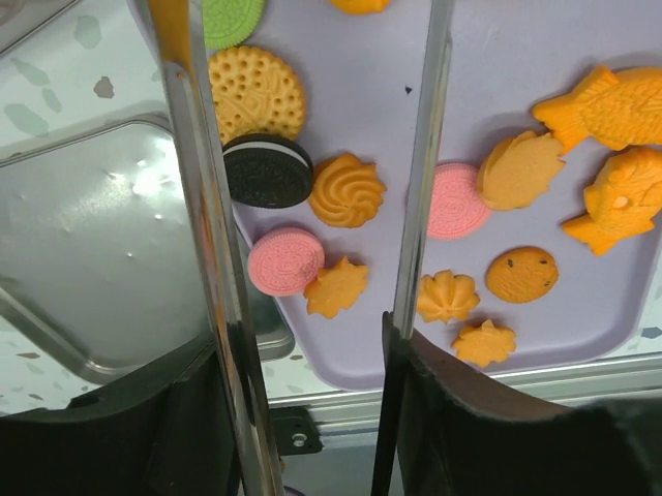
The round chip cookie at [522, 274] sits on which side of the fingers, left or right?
right
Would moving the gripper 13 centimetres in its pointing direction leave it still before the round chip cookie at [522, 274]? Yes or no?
no
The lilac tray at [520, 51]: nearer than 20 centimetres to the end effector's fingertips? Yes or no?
yes
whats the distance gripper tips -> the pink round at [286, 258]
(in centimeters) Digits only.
8.3
